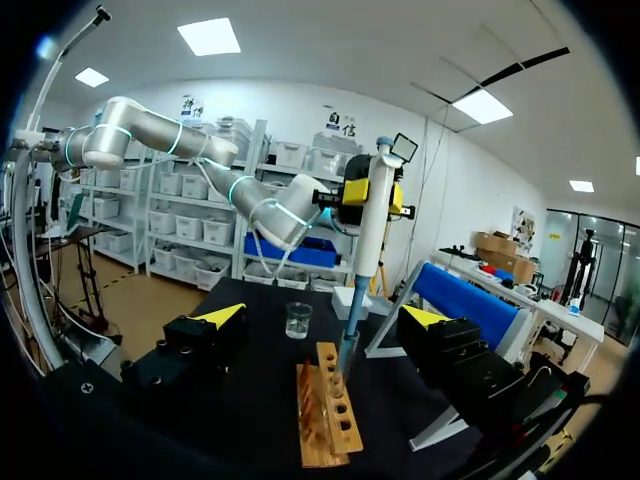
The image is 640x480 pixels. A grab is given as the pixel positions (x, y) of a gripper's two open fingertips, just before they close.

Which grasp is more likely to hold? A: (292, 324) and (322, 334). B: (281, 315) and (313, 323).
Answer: B

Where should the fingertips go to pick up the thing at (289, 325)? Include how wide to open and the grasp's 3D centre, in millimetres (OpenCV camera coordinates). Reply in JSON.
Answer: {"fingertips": [[281, 315], [314, 321]], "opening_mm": 86, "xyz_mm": [-68, 216, 508]}

